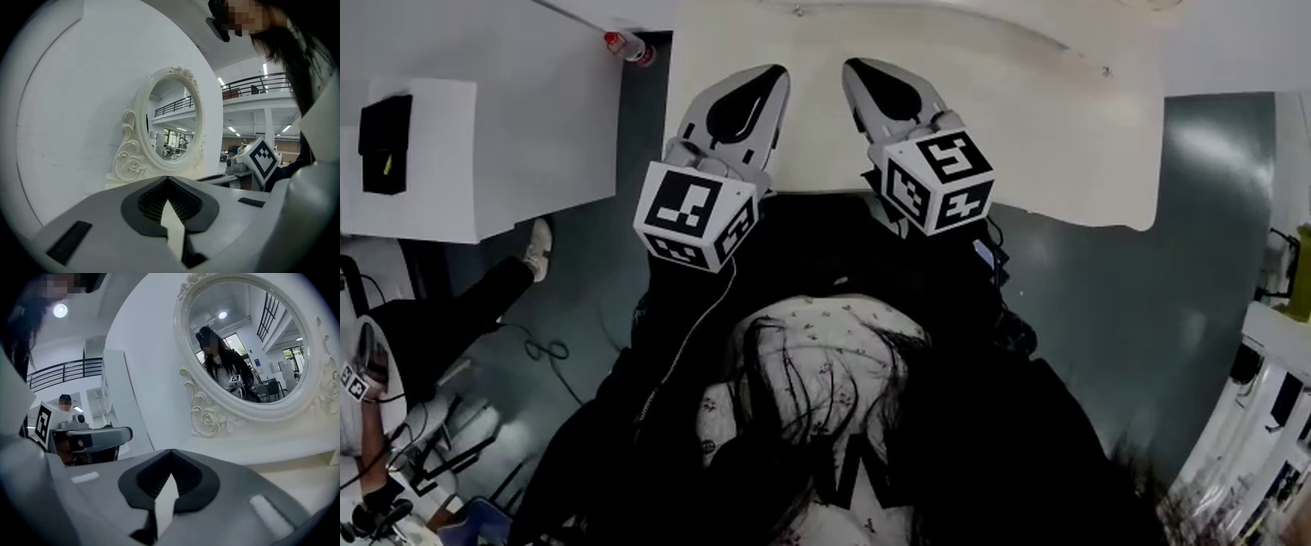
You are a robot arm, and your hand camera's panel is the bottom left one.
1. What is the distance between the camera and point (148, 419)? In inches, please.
30.9 inches.
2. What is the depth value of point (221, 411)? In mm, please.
Maybe 267 millimeters.
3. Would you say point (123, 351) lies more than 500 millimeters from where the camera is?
yes
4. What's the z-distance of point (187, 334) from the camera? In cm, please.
26.9 centimeters, roughly.
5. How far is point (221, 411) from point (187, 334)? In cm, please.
Close to 33.8 centimeters.
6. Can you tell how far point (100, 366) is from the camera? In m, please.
I'd say 2.279 meters.
